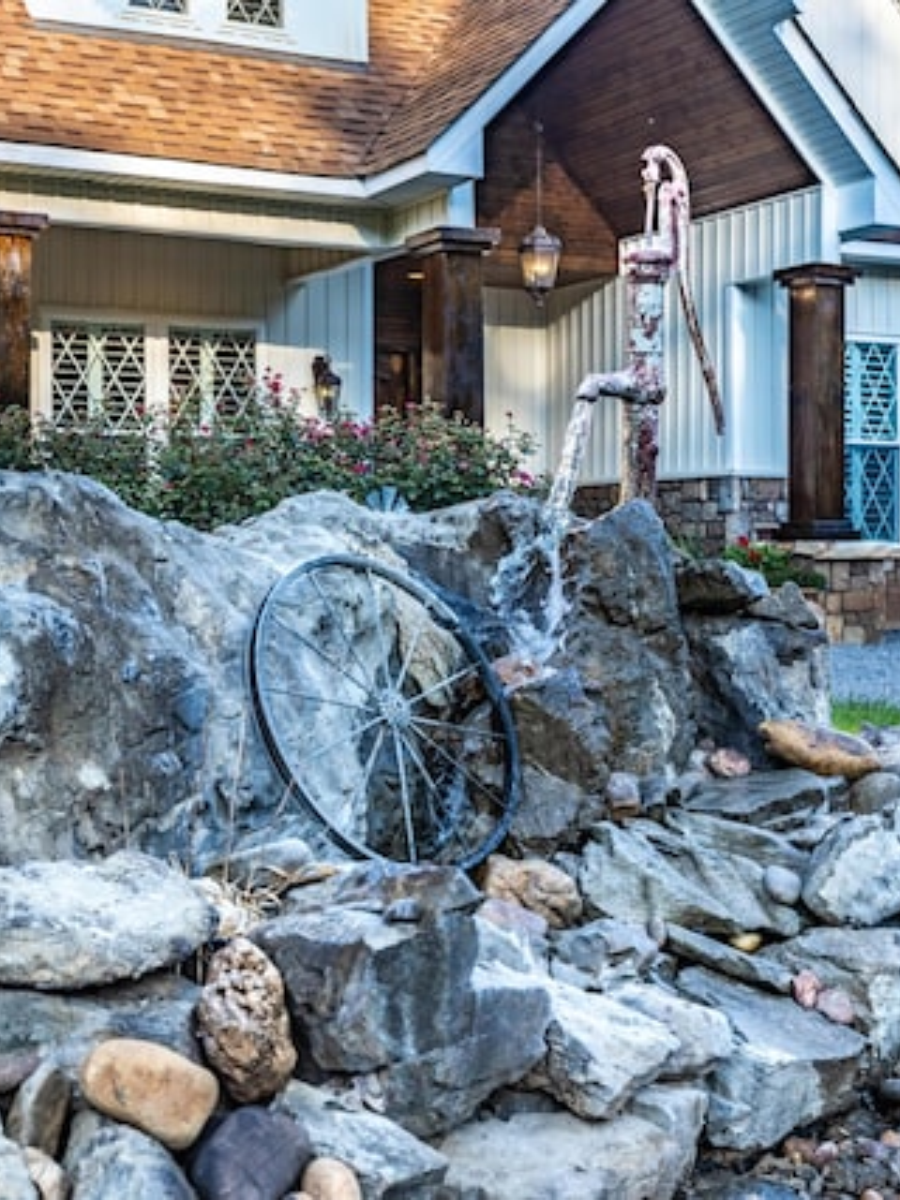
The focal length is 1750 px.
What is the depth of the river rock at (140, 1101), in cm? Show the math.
Edges: (86, 1055), (210, 1119)
Physical size ≈ 25.4 cm
Size in pixels = √((210 - 86)² + (1119 - 1055)²) = 140 px
Depth = focal length · physical size / size in pixels = 1750 · 25.4 / 140 = 317.5 cm
